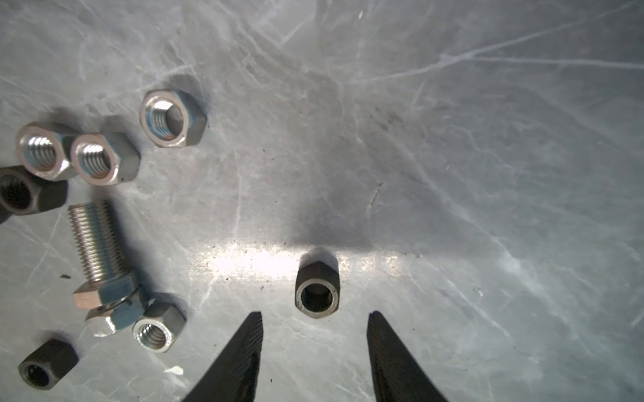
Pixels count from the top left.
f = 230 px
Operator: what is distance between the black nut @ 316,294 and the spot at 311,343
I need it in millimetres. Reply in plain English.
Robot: I get 41 mm.
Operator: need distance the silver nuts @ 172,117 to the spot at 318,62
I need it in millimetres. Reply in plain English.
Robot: Estimated: 77 mm.
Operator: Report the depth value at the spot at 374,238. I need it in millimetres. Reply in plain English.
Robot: Depth: 123 mm.
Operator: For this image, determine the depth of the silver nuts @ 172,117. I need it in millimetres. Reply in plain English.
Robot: It's 113 mm away.
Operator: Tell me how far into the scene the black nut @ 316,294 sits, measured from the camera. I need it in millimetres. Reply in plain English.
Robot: Approximately 124 mm.
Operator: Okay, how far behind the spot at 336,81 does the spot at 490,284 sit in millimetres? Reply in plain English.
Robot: 20 mm farther.
